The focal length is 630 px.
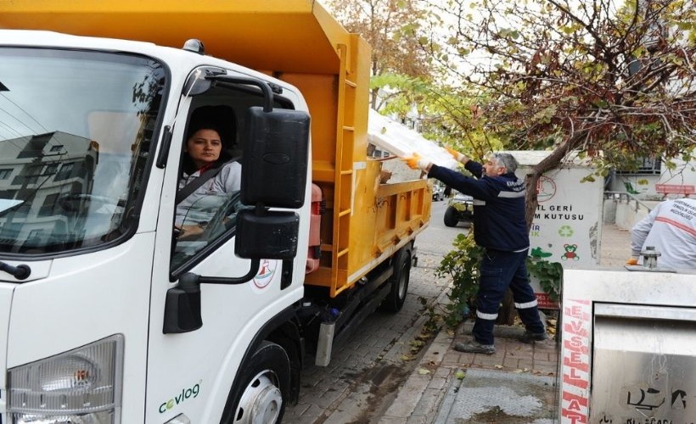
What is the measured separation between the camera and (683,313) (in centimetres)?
245

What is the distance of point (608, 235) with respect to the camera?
57.6ft

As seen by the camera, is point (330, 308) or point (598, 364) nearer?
point (598, 364)

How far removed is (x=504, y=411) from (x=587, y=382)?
7.20 ft

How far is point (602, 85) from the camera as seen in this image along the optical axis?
208 inches

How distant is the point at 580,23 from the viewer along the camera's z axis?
512cm

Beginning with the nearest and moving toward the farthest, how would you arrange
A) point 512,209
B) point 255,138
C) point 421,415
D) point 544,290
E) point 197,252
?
point 255,138 < point 197,252 < point 421,415 < point 512,209 < point 544,290

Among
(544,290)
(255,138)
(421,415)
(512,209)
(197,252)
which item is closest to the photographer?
(255,138)

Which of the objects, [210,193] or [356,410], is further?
[356,410]

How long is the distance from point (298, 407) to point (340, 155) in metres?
2.12

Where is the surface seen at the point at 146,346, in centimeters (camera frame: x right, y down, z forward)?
(-77, 51, 239)

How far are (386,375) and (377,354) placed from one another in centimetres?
56

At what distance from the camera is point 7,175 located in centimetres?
238

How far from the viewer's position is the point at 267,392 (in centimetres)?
337

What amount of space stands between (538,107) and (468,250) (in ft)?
5.84

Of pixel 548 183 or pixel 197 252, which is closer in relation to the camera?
pixel 197 252

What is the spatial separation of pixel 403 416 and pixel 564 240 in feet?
10.7

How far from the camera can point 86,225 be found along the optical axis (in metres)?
2.29

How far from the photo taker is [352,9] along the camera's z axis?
2239 centimetres

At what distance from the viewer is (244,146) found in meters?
2.39

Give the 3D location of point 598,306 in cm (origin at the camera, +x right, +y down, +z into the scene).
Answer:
(100, 38, 252)

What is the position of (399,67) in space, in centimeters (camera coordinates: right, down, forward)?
(129, -362, 1575)

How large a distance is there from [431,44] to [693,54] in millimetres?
2109
